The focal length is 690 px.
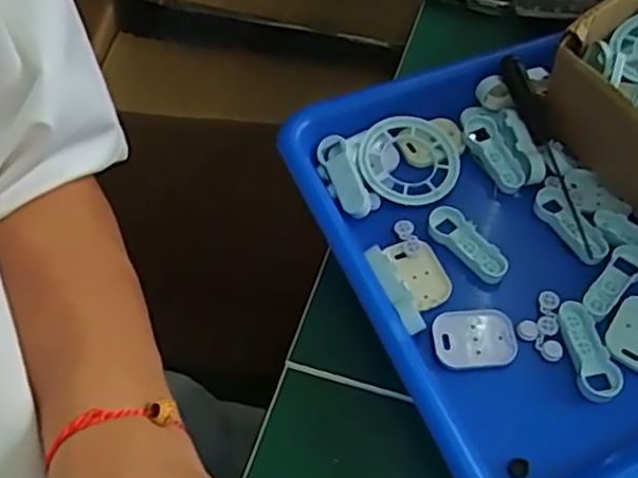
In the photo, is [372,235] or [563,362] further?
[372,235]

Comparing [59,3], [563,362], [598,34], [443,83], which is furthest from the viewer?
[443,83]

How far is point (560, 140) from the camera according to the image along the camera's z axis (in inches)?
15.46

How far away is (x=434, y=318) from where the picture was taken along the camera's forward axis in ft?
1.104

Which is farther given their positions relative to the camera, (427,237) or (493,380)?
(427,237)

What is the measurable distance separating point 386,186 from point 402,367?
119 millimetres

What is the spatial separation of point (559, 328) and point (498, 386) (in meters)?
0.043

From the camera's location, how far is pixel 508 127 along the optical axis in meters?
0.390

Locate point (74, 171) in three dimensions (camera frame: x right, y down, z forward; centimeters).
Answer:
(-10.7, -3.0, 31.0)

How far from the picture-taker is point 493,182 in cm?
39.1

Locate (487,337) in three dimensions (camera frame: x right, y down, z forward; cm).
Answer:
(8.3, 4.9, 33.4)

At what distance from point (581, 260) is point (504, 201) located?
57mm

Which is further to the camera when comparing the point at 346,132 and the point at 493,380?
the point at 346,132

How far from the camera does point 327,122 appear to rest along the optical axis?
392mm

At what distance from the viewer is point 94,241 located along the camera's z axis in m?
0.309

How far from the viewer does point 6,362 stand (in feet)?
0.795

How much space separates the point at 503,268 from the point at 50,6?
240mm

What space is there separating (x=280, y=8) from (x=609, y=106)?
57.1 cm

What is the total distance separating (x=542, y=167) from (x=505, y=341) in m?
0.108

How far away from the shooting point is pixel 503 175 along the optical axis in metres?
0.388

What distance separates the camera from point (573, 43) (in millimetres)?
352

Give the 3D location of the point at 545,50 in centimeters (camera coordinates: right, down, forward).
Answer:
(13.6, -11.3, 40.4)

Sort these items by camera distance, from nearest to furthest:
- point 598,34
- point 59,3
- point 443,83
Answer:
point 59,3, point 598,34, point 443,83
